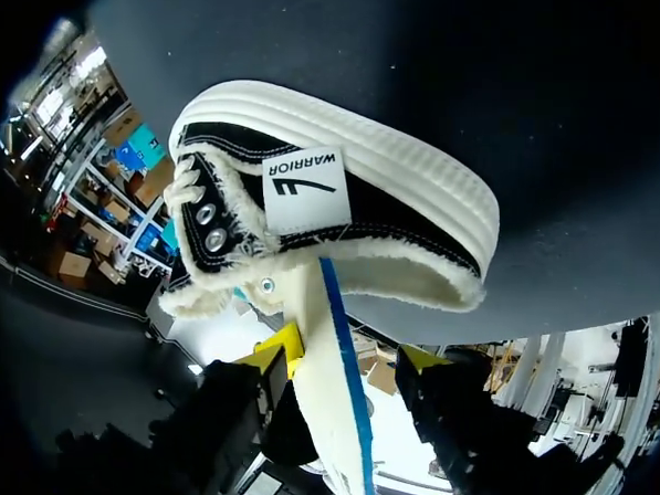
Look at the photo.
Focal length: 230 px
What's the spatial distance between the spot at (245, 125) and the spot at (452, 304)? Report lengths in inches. Roughly 5.8 inches.
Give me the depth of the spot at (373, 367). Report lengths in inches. Roughly 62.5 inches.
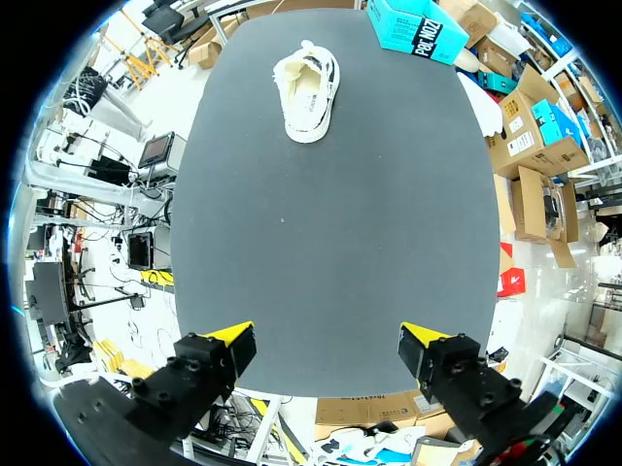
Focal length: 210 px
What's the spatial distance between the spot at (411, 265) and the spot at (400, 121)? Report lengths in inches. Roughly 11.0 inches.
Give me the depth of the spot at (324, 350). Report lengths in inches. Roughly 12.9 inches.
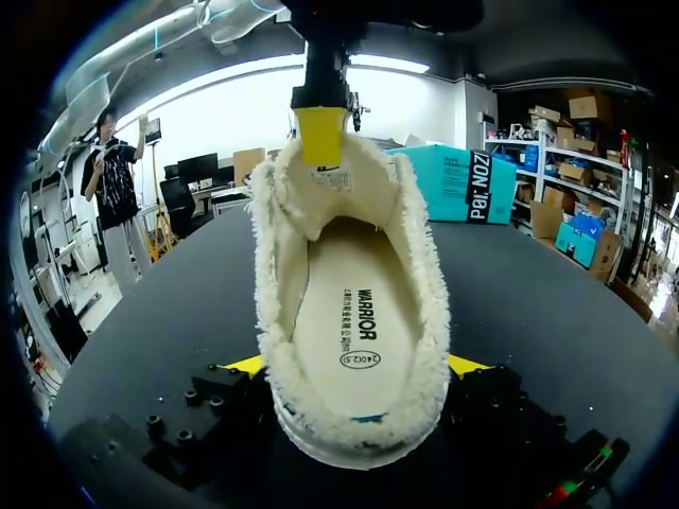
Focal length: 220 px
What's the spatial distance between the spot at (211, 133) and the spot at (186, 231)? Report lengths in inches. Roughly 70.2 inches.
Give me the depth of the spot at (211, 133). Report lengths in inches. Roughly 94.1 inches.
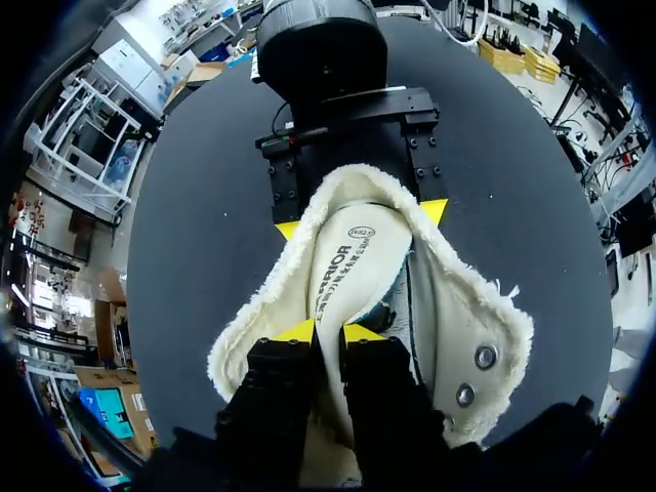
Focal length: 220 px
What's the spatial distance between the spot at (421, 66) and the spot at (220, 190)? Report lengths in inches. Roughly 12.3 inches.
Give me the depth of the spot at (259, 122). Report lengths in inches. Roughly 9.6 inches.
